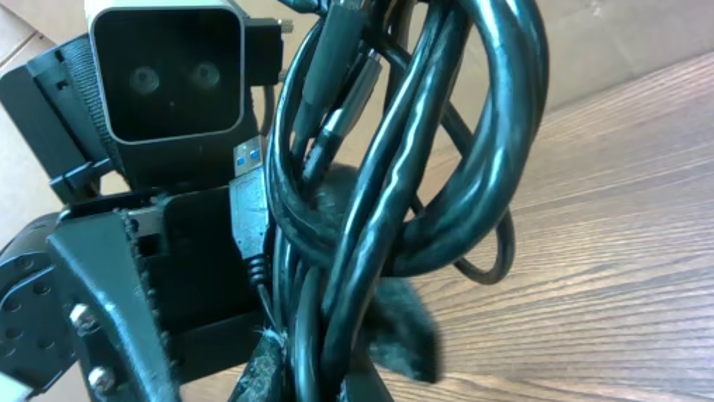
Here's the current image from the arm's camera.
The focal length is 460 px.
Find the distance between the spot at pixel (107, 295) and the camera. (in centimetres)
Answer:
Roughly 11.6 centimetres
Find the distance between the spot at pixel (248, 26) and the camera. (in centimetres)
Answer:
Roughly 14.4 centimetres
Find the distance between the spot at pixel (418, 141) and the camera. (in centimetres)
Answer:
Roughly 7.8 centimetres
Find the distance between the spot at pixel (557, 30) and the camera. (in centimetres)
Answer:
Roughly 56.2 centimetres
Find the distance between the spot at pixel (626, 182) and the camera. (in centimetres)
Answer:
Roughly 51.3 centimetres
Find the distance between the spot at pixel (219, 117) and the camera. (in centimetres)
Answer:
Roughly 15.4 centimetres
